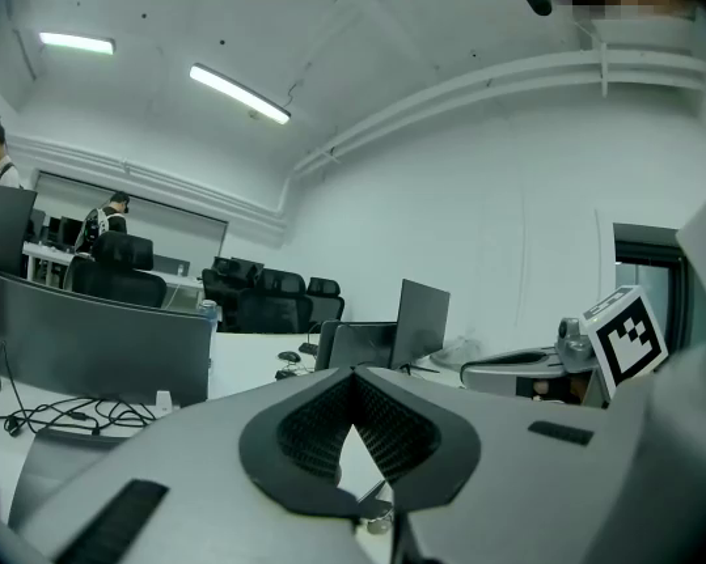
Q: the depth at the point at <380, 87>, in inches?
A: 66.6in
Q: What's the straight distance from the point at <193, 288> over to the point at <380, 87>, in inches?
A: 134.7in
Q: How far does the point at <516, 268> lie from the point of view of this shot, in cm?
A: 108.9cm
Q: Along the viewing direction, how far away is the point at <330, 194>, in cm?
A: 278.8cm
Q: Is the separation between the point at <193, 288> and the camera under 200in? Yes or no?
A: yes
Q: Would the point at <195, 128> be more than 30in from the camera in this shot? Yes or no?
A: yes
